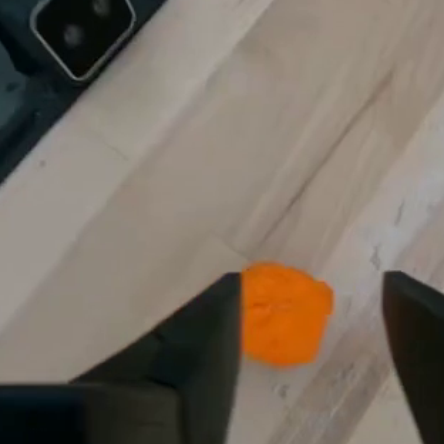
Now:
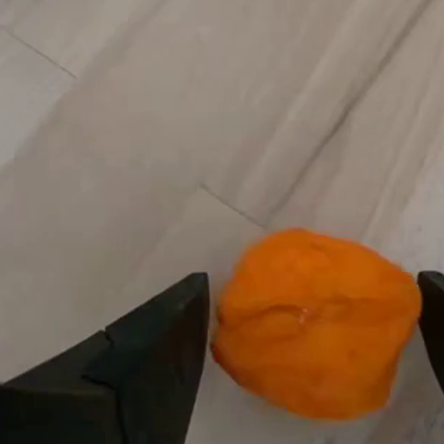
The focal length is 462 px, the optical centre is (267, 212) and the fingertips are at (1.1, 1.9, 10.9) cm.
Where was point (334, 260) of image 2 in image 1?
[287, 278]
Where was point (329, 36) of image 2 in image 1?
[294, 140]
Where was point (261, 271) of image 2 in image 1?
[247, 284]
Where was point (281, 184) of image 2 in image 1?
[260, 232]
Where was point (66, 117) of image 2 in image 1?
[130, 189]
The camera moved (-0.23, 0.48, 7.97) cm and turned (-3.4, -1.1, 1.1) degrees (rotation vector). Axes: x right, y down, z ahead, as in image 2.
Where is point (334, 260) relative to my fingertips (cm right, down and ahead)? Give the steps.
In image 1: (287, 278)
Lens distortion: small
Without the rotation = (287, 278) rotated by (3.4, 1.1, -1.1) degrees = (297, 250)
Shift in x = 297 - 334 = -37 px
Pixels from centre = 297 - 267 = 30 px
Depth = (focal length * move right - pixels from centre * move ahead) / shift = (462 * (-0.23) - 30 * 7.97) / (-37) = (-106.26 - 239.1) / (-37) = -345.36 / (-37) = 9.3 cm
Right of the camera = (x - centre x) * depth / focal length = (334 - 267) * 9.3 / 462 = 1.3 cm
Down from the camera = (y - centre y) * depth / focal length = (260 - 212) * 9.3 / 462 = 1.0 cm
Offset = (right, down, depth) - fingertips = (1.3, 1.0, 9.3) - (1.1, 1.9, 10.9) = (0.2, -0.9, -1.6) cm
Between the fingers? maybe
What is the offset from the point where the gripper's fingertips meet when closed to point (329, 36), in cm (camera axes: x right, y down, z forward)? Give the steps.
In image 1: (294, 140)
Lens distortion: small
Without the rotation = (294, 140) rotated by (3.4, 1.1, -1.1) degrees = (302, 111)
Shift in y = 111 - 36 = 75 px
Pixels from centre = 111 - 212 = -101 px
Depth = (focal length * move down - pixels from centre * move ahead) / shift = (462 * 0.48 - (-101) * 7.97) / 75 = (221.76 - (-804.97)) / 75 = 1026.73 / 75 = 13.7 cm
Right of the camera = (x - centre x) * depth / focal length = (329 - 267) * 13.7 / 462 = 1.8 cm
Down from the camera = (y - centre y) * depth / focal length = (36 - 212) * 13.7 / 462 = -5.2 cm
Offset = (right, down, depth) - fingertips = (1.8, -5.2, 13.7) - (1.1, 1.9, 10.9) = (0.7, -7.1, 2.8) cm
Between the fingers? no
